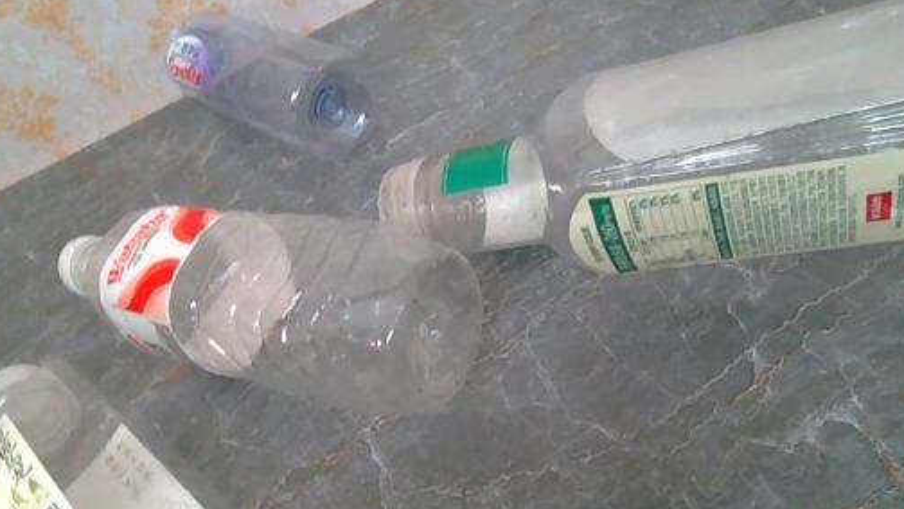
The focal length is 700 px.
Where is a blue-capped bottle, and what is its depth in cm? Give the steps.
Position in the image: (292, 85)
Edges: (252, 125), (291, 34)
Size in the image = √((291 − 252)² + (125 − 34)²) = 99 px
Physical size ≈ 5.1 cm
Depth = focal length × physical size ÷ size in the image = 700 × 5.1 ÷ 99 = 36.1 cm
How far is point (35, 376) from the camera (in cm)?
32.1
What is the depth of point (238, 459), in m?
0.292
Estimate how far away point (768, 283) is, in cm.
23.9
